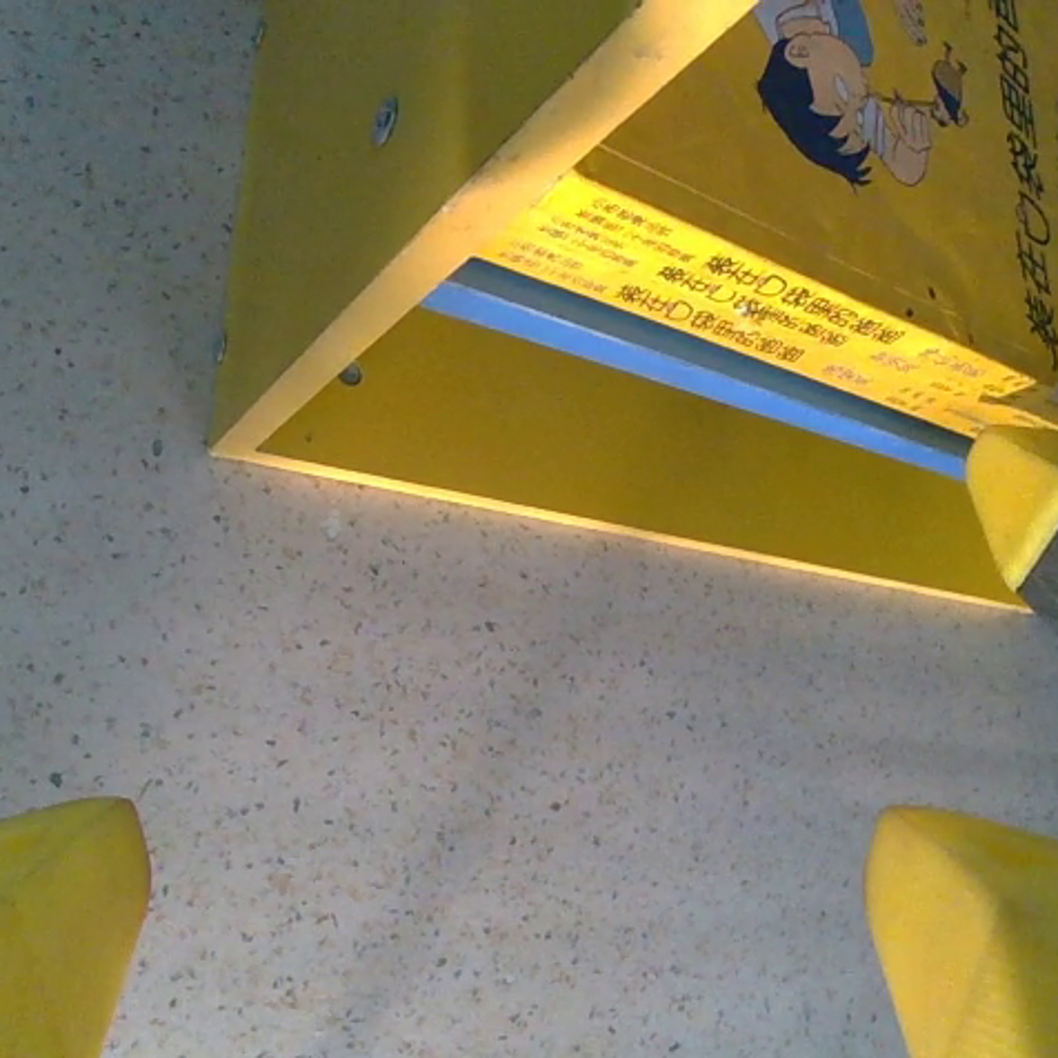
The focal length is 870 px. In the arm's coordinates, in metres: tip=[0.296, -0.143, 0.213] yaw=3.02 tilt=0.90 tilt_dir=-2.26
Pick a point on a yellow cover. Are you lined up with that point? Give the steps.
Yellow cover: at (874, 198)
Spot straight below the gripper: (131, 783)
Offset right in the image ~ 0.105 m
Offset up in the image ~ 0.128 m
Image right, in the arm's axes = (cos(yaw), sin(yaw)) = (cos(3.02), sin(3.02)) = (-0.993, 0.121)
Image up, in the arm's axes = (-sin(yaw), cos(yaw)) = (-0.121, -0.993)
Move = offset right * image right + offset up * image up = 0.105 * (-0.993, 0.121) + 0.128 * (-0.121, -0.993) = (-0.120, -0.114) m
Target = tip + move = (0.296, -0.143) + (-0.120, -0.114) = (0.176, -0.257) m
Length of the move = sqrt((-0.120)**2 + (-0.114)**2) = 0.166 m
Lined up (within 0.02 m)? 0.166 >= 0.02, so no
